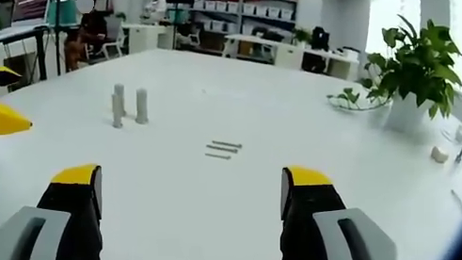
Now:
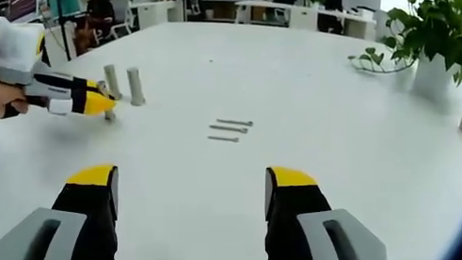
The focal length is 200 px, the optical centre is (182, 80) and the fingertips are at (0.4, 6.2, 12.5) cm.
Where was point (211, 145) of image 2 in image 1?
[206, 163]
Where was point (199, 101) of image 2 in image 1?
[196, 124]
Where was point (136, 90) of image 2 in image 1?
[142, 110]
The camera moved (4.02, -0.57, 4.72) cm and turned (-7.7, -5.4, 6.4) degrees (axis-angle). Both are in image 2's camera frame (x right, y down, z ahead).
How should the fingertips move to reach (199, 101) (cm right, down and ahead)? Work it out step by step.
In image 1: (196, 124)
Lens distortion: small
Without the rotation = (196, 124) rotated by (7.7, 5.4, -6.4) degrees = (218, 94)
Parallax in x = 218 - 199 = 19 px
Pixels from centre = 218 - 182 = 36 px
Depth = (focal length × move right - pixels from centre × move ahead) / parallax = (200 × 4.02 - 36 × 4.72) / 19 = (804 - 169.92) / 19 = 634.08 / 19 = 33.4 cm
Right of the camera ≈ 3.0 cm
Down from the camera ≈ 3.5 cm
Offset = (right, down, depth) - fingertips = (3.0, 3.5, 33.4) - (0.4, 6.2, 12.5) = (2.6, -2.7, 20.9) cm
Between the fingers? no
